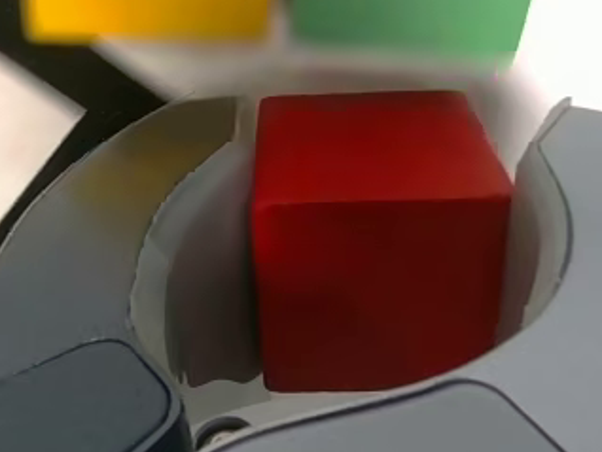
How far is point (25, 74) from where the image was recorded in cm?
16.7

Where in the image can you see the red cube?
(381,231)

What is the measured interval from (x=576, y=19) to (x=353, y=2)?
0.068 metres

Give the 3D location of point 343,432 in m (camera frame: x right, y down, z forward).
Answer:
(0.003, 0.017, 0.062)

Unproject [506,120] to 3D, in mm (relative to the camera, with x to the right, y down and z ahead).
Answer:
(50, -26, 182)

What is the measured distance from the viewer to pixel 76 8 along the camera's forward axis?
12.0 centimetres

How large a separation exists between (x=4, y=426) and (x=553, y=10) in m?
0.146

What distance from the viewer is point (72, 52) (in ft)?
0.541

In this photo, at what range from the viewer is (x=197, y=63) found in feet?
0.554

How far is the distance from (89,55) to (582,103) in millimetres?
117

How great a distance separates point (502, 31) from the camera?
0.429 ft

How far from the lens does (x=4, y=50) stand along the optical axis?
0.163 metres

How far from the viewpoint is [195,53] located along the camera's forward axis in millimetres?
167

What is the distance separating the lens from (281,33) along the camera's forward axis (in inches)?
6.52

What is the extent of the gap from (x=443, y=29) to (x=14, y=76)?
0.100 meters
